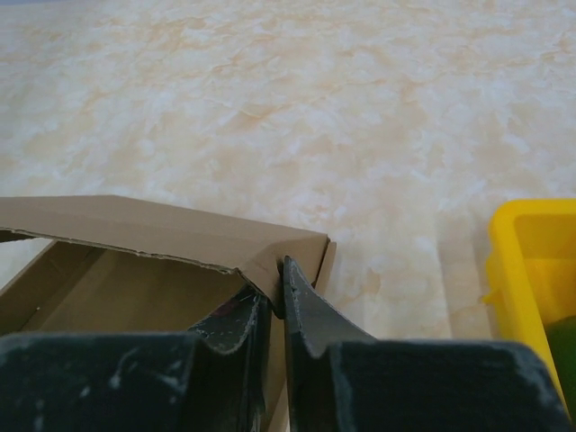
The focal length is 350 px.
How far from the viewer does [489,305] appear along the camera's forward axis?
24.6 centimetres

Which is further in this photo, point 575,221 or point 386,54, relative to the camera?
point 386,54

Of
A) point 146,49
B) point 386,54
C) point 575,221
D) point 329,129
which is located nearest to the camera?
point 575,221

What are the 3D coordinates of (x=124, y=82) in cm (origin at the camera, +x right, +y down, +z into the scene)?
(-19.4, -16.2, 41.5)

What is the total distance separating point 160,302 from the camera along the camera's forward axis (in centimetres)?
27.5

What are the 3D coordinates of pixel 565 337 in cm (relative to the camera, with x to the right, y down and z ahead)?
(15.0, 6.4, 18.9)

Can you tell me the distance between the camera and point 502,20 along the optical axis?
39.2cm

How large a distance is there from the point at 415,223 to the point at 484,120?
0.133 meters

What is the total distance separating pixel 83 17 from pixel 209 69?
0.251m

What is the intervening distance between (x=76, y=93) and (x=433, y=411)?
49.8 cm

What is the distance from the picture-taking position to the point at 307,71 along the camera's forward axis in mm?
387

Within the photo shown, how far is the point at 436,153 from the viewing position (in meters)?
0.314

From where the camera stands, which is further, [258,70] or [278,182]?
[258,70]

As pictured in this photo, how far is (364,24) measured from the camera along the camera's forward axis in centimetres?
41.6

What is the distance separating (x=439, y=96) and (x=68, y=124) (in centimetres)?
39.8

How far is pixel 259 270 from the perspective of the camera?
11.7cm

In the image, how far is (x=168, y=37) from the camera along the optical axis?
45.0cm

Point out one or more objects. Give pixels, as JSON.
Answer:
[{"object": "box", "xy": [170, 230]}]
